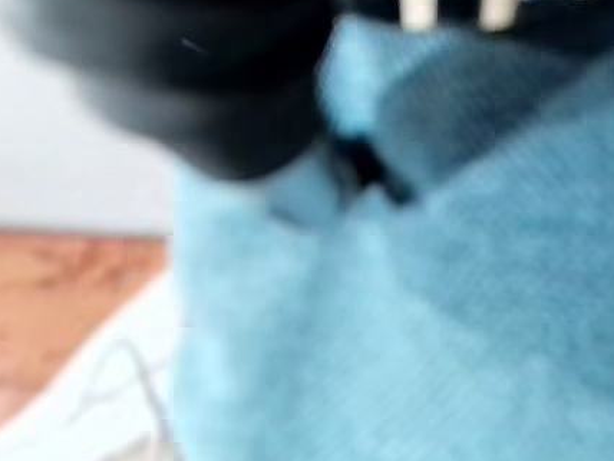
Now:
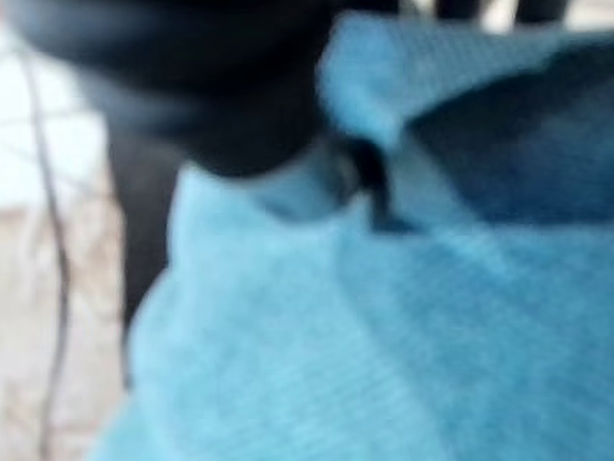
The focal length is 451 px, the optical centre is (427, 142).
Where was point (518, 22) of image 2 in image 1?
on the gripper
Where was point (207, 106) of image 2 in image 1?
on the gripper
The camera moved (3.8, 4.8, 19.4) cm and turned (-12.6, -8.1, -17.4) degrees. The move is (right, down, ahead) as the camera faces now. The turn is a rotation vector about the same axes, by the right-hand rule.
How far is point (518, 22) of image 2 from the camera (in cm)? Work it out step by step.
In image 1: it moves with the camera, so can't triangulate
Estimated depth ~ 10.2 cm
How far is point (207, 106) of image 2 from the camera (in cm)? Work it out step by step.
In image 1: it moves with the camera, so can't triangulate
Estimated depth ~ 6.5 cm
